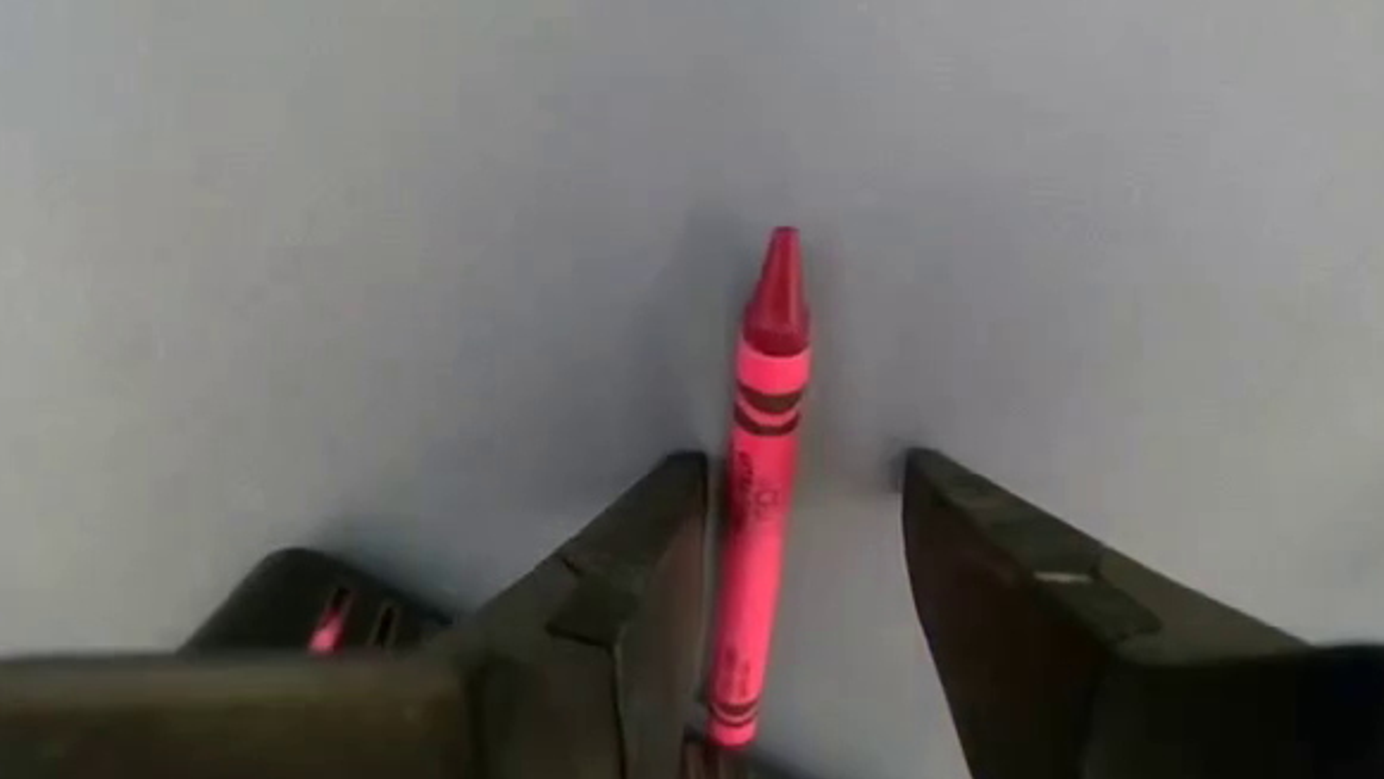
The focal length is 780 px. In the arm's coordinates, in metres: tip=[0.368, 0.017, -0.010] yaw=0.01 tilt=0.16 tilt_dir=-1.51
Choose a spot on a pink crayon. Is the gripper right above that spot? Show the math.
Pink crayon: pixel (761, 489)
Going straight down, the gripper lands at: (796, 499)
Gap right in the image ≈ -0.006 m
Gap up in the image ≈ 0.009 m
Image right, in the arm's axes = (cos(yaw), sin(yaw)) = (cos(0.01), sin(0.01)) = (1.000, 0.010)
Image up, in the arm's axes = (-sin(yaw), cos(yaw)) = (-0.010, 1.000)
Move = gap right × image right + gap up × image up = -0.006 × (1.000, 0.010) + 0.009 × (-0.010, 1.000) = (-0.006, 0.009) m
New position = tip + move = (0.368, 0.017) + (-0.006, 0.009) = (0.362, 0.026) m
Distance to move = √((-0.006)² + 0.009²) = 0.011 m
Lined up (within 0.02 m)? 0.011 < 0.02, so yes
